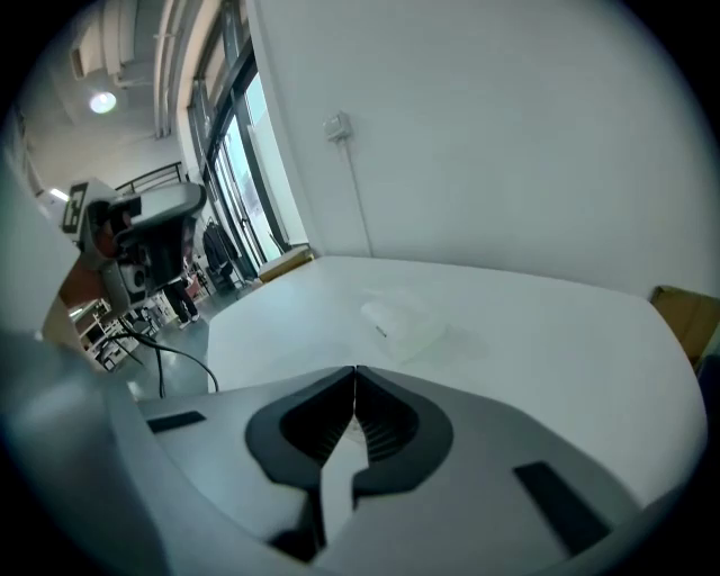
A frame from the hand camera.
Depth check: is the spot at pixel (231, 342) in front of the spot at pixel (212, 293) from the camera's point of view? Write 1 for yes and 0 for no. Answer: 1
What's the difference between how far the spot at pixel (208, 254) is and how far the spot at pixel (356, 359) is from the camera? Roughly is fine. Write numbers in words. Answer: eighty-six inches
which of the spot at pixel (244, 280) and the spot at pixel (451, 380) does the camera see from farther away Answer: the spot at pixel (244, 280)
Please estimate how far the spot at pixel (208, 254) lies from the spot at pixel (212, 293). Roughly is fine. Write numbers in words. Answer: fifty-six inches
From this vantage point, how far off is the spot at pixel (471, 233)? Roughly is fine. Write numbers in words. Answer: sixteen inches
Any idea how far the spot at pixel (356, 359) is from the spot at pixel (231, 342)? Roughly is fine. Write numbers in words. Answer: fourteen inches
